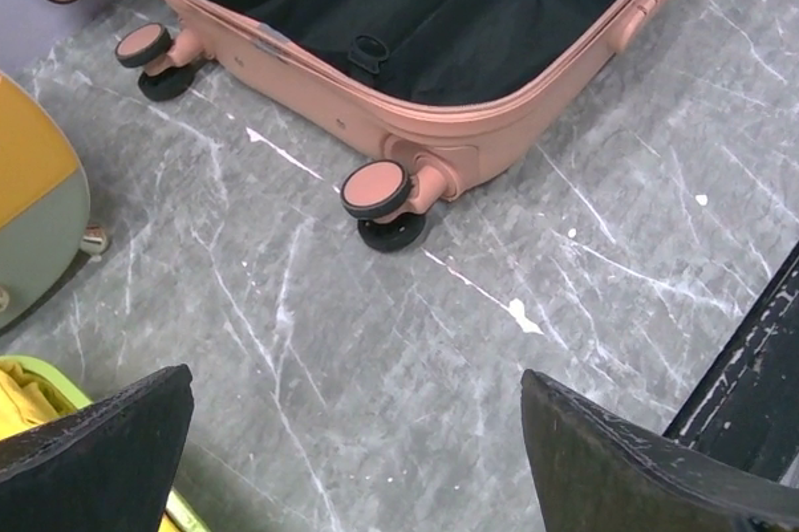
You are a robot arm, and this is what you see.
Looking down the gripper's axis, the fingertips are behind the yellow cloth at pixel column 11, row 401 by 79 millimetres.
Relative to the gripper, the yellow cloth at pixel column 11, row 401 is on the left.
